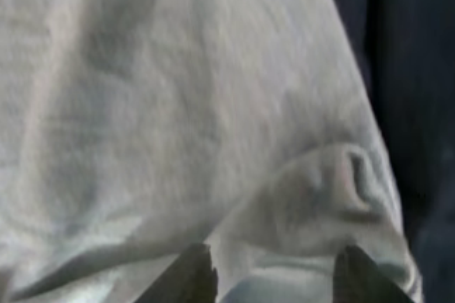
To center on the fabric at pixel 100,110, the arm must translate left.
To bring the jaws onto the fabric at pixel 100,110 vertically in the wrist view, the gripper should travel 10 millimeters up.
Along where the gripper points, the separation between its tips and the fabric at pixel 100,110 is 55 millimeters.
